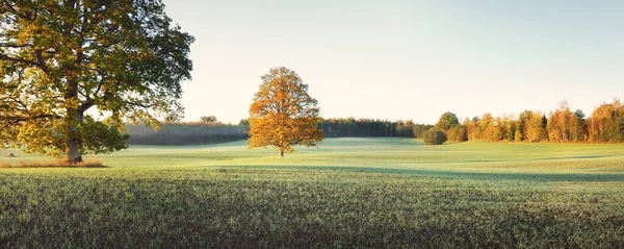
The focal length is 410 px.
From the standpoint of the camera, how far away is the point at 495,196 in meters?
12.2

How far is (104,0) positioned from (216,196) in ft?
47.7

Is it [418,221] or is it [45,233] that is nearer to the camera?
[45,233]

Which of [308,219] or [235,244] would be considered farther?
[308,219]

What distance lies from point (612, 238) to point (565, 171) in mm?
24401

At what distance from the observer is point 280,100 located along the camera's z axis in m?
40.3

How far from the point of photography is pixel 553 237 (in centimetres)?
708

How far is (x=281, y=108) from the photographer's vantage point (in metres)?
40.6

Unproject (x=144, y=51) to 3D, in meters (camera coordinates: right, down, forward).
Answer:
(-8.62, -3.74, 20.97)

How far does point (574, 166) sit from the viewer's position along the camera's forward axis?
3256 cm

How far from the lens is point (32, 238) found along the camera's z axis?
6.35 metres

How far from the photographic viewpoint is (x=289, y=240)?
21.1ft

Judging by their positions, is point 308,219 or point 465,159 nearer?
point 308,219

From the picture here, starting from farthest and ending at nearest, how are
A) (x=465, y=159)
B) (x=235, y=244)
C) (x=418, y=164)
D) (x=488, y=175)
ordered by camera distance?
1. (x=465, y=159)
2. (x=418, y=164)
3. (x=488, y=175)
4. (x=235, y=244)

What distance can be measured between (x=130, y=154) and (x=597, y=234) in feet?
174

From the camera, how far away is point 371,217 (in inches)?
322

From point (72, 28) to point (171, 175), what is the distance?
975cm

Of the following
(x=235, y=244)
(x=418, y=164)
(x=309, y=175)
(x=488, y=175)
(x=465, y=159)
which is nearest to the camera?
(x=235, y=244)

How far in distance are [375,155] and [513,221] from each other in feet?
138

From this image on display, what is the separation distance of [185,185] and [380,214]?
6.52m

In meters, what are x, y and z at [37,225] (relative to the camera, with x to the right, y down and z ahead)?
(-4.70, 1.73, 7.00)

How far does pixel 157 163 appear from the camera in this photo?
3616 centimetres

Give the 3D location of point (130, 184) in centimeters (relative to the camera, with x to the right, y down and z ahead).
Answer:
(-536, 178, 1208)
